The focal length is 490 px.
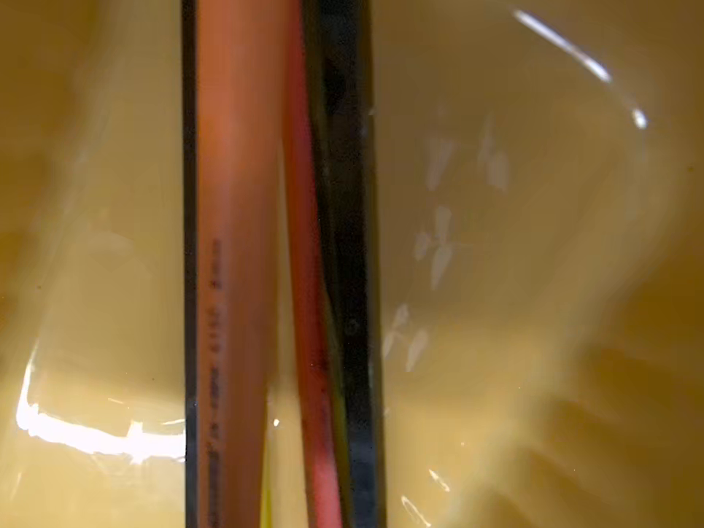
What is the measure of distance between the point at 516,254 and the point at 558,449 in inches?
2.02

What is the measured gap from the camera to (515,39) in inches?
5.08

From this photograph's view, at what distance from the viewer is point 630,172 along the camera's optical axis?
0.469ft

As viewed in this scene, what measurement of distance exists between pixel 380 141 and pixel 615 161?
0.187ft

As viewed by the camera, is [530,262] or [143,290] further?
[530,262]

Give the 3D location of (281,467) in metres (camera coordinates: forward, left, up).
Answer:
(0.137, 0.020, -0.055)

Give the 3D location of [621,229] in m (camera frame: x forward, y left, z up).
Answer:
(0.146, -0.063, 0.007)

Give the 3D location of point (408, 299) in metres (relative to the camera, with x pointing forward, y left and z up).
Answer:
(0.137, -0.013, -0.009)

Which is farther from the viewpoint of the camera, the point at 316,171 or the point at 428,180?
the point at 428,180

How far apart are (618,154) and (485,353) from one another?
0.05 m

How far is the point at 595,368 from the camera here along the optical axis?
147 millimetres

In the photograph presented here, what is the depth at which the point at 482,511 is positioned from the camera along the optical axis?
154 mm

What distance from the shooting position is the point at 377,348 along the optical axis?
4.55 inches

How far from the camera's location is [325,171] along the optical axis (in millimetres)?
101

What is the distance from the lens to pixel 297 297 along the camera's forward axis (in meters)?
0.11

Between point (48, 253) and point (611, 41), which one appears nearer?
point (48, 253)

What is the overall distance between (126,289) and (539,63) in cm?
10.8

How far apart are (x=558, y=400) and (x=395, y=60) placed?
94 millimetres

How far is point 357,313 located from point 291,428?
0.05 m

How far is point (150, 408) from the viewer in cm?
12.4

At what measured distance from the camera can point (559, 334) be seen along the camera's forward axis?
149 mm
